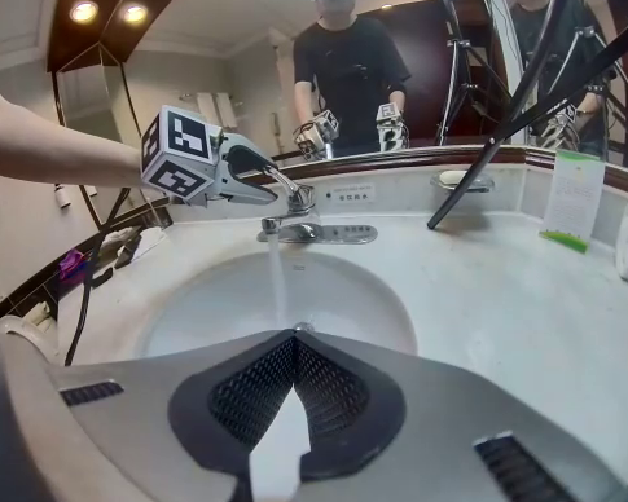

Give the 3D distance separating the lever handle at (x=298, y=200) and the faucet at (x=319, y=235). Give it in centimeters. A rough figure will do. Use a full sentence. Taking depth into account, the lever handle at (x=298, y=200) and the faucet at (x=319, y=235) are 9 cm apart.
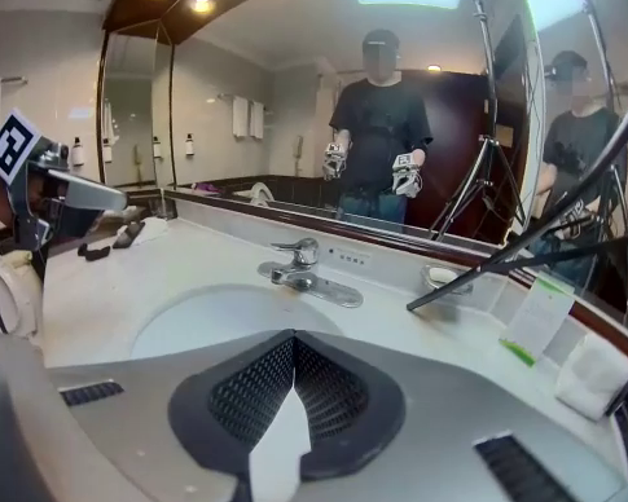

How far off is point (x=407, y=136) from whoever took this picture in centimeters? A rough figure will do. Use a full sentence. The range from the camera to point (x=407, y=136) is 85 cm.
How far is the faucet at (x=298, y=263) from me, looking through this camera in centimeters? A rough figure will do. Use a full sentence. The estimated depth of the faucet at (x=298, y=263) from the camera is 41 cm.
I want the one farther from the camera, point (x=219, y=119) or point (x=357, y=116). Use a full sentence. Measured from the camera, the farther of point (x=219, y=119) and point (x=357, y=116) is point (x=219, y=119).
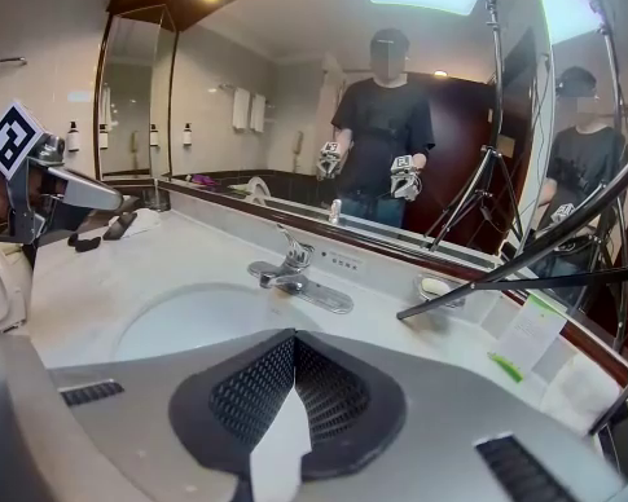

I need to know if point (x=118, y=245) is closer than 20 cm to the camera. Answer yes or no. no
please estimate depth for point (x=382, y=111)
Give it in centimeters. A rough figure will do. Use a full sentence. The distance from the camera to point (x=382, y=111) comes out to 82 cm.
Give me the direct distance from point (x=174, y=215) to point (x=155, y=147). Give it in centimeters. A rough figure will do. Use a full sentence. The estimated distance from point (x=155, y=147) to point (x=174, y=215) is 77 cm.
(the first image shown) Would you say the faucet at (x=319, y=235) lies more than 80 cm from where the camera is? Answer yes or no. no
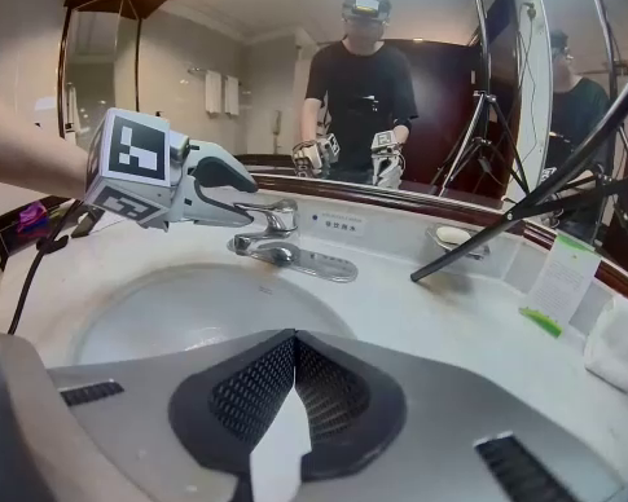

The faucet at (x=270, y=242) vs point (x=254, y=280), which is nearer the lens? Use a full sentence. Between the faucet at (x=270, y=242) and point (x=254, y=280), the one closer to the camera is the faucet at (x=270, y=242).
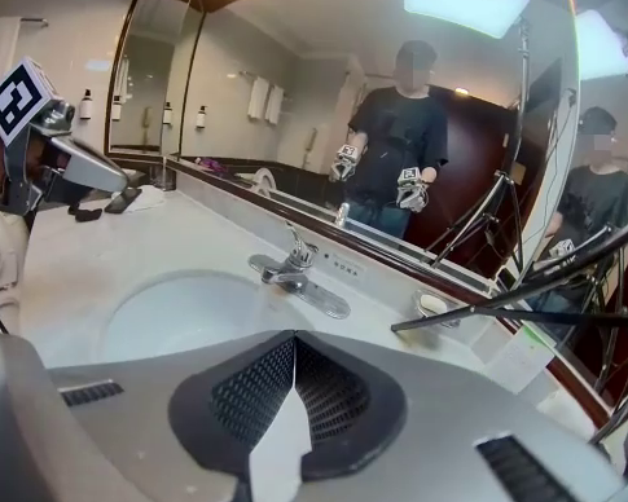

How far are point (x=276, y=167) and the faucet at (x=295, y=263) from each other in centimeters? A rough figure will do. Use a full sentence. The estimated distance from the faucet at (x=295, y=263) to point (x=276, y=167) is 188 cm.
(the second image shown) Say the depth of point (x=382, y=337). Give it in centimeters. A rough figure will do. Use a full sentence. Point (x=382, y=337) sits 33 cm from the camera.
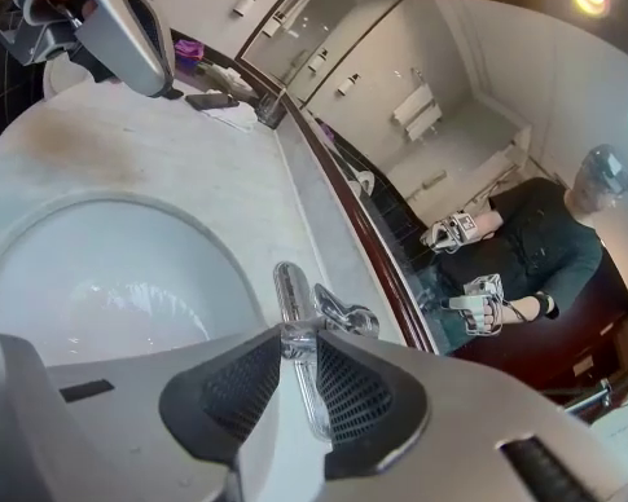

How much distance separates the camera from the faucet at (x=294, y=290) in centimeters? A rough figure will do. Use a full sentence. The faucet at (x=294, y=290) sits 31 cm from the camera.
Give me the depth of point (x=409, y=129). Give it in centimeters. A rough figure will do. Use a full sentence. Measured from the camera, point (x=409, y=129) is 133 cm away.
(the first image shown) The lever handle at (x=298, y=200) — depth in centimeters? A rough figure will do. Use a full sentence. The depth of the lever handle at (x=298, y=200) is 35 cm.
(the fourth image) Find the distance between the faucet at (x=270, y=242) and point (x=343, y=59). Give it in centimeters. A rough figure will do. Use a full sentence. Between the faucet at (x=270, y=242) and point (x=343, y=59), the distance is 101 cm.
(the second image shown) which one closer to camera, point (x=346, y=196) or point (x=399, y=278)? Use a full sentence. For point (x=346, y=196) versus point (x=399, y=278), closer to the camera is point (x=399, y=278).
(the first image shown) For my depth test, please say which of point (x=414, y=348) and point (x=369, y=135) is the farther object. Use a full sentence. Of point (x=414, y=348) and point (x=369, y=135), the camera is farther from point (x=369, y=135).
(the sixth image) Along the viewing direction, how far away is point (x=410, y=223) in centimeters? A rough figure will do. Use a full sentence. Point (x=410, y=223) appears at a camera distance of 168 cm.
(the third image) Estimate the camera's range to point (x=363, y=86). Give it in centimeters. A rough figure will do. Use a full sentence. The estimated depth of point (x=363, y=86) from the camera is 83 cm.
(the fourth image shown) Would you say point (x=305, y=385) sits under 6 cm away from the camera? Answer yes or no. no
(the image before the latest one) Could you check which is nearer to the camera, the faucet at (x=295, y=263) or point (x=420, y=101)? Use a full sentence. When the faucet at (x=295, y=263) and point (x=420, y=101) are compared by distance to the camera, the closer is the faucet at (x=295, y=263).
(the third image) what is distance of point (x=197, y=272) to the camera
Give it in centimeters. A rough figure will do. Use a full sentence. Along the camera's viewing axis, point (x=197, y=272) is 44 cm out.
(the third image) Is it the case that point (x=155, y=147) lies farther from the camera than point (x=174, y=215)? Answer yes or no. yes
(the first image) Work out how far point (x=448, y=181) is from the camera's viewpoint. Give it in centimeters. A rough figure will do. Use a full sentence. The z-distance from the camera to point (x=448, y=181) is 28 cm.
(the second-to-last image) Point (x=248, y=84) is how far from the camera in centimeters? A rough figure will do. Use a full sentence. The distance from the camera to point (x=248, y=84) comes out to 123 cm.
